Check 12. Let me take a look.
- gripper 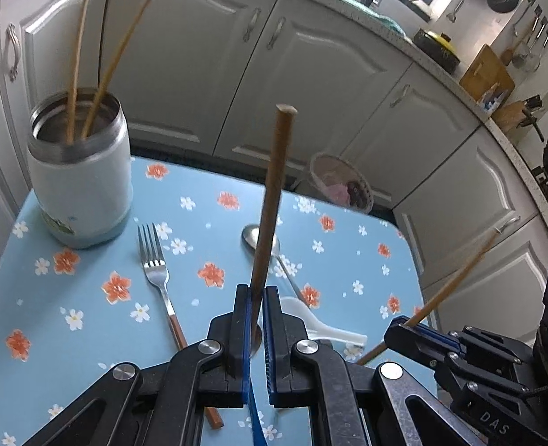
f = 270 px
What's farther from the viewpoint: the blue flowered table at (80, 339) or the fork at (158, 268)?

The farther one is the fork.

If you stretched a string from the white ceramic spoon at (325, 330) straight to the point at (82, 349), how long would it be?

Approximately 257 millimetres.

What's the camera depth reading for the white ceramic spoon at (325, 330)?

It's 296 millimetres away.

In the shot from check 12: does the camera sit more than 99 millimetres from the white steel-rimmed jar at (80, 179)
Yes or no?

Yes

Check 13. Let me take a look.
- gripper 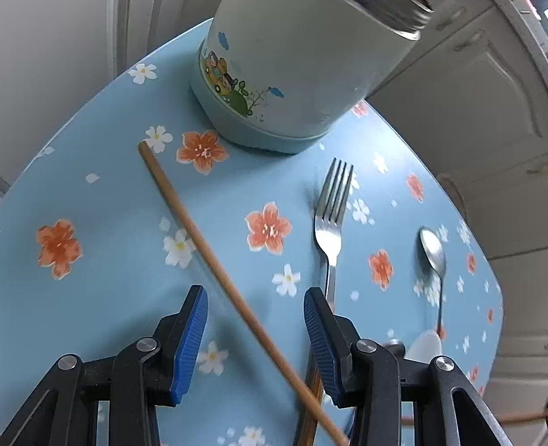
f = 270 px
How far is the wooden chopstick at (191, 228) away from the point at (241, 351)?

approx 74 millimetres

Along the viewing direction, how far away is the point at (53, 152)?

116 millimetres.

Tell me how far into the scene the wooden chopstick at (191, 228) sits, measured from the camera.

Close to 144 millimetres.

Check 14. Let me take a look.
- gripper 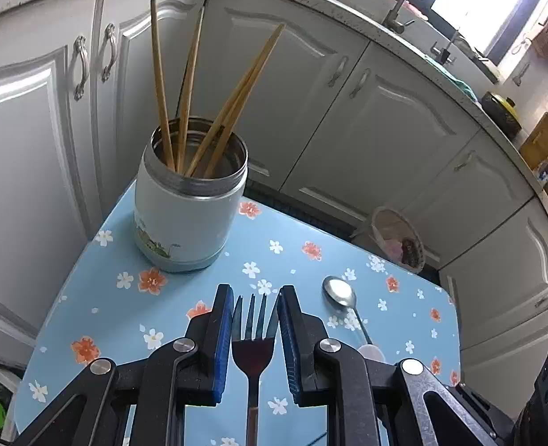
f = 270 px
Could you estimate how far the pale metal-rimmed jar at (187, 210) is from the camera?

It's about 199 millimetres away.

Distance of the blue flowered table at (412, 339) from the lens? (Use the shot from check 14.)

It's about 345 millimetres away.

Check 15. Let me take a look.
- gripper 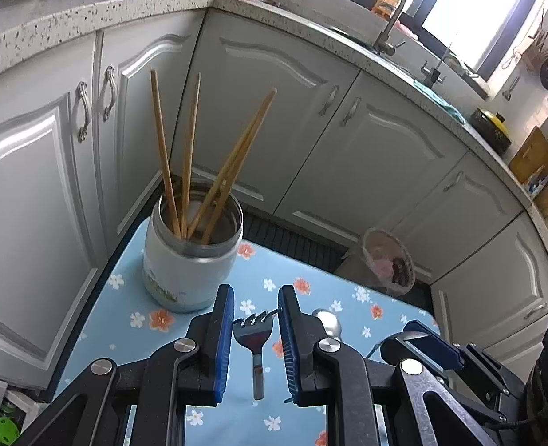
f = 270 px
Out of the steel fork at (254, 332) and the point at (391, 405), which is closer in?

Looks like the point at (391, 405).

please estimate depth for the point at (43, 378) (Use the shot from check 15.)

Looks like 391 millimetres.

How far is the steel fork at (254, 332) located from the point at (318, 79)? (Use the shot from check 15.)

About 742 millimetres.

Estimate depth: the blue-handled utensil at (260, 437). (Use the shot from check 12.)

That's 201 millimetres.

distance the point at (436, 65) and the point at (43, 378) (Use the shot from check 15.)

Best guess: 1760 millimetres.

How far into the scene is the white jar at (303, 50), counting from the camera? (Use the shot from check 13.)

98 millimetres, roughly.

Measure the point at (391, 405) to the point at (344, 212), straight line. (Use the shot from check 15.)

Roughly 1002 millimetres.

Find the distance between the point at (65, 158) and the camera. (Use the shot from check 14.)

Maybe 358 millimetres.

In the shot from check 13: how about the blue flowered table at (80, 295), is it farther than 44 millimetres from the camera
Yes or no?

Yes

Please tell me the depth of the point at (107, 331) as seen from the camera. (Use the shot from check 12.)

The depth is 200 millimetres.

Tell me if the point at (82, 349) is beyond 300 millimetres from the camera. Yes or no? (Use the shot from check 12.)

No

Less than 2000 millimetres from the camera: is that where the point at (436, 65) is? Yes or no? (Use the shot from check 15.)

Yes

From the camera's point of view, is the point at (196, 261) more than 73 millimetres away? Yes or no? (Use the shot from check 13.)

Yes

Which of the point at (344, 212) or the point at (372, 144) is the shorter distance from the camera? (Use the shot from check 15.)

The point at (372, 144) is the nearer one.

